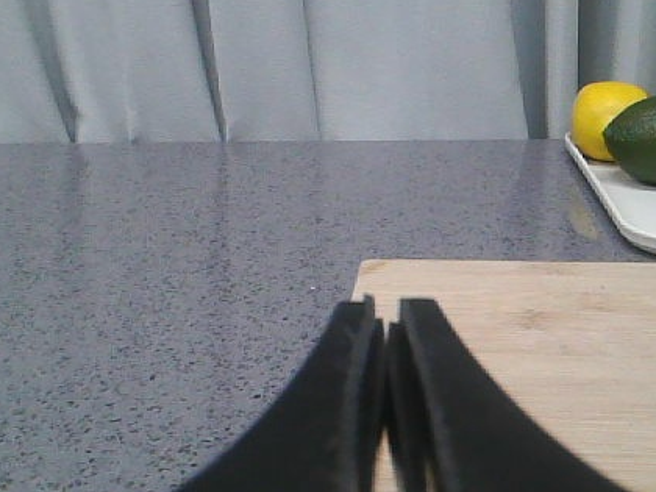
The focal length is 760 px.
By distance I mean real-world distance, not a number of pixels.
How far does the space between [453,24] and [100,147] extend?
34.3 centimetres

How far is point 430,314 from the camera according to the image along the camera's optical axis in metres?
0.114

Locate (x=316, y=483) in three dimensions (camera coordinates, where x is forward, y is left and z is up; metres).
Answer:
(0.071, 0.001, -0.021)

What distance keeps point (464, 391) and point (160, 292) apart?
1.128ft

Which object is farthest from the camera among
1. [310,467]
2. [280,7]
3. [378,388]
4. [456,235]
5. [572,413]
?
[280,7]

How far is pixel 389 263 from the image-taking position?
1.295 ft

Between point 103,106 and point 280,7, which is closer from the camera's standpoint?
point 280,7

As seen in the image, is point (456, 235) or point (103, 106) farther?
point (103, 106)

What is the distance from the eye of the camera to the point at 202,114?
70.7 centimetres

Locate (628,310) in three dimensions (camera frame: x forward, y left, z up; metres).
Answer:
(0.334, -0.133, -0.028)

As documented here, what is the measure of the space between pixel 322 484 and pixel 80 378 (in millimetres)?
291

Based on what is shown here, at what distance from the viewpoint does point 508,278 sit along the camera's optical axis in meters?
0.370

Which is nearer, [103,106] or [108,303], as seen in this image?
[108,303]

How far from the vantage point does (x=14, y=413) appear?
32.1 cm

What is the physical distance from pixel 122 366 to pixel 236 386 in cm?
5.6

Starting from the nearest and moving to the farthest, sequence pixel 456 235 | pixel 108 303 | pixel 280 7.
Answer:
pixel 108 303 → pixel 456 235 → pixel 280 7

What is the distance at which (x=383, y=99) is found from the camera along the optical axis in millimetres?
685

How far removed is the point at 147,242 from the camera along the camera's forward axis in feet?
1.598

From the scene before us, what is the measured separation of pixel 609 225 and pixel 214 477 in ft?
1.449

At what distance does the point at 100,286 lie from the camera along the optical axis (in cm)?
43.0

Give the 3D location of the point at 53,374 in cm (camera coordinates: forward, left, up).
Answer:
(34.7, 11.6, -5.4)

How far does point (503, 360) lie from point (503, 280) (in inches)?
2.93

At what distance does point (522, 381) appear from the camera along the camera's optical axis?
287 mm
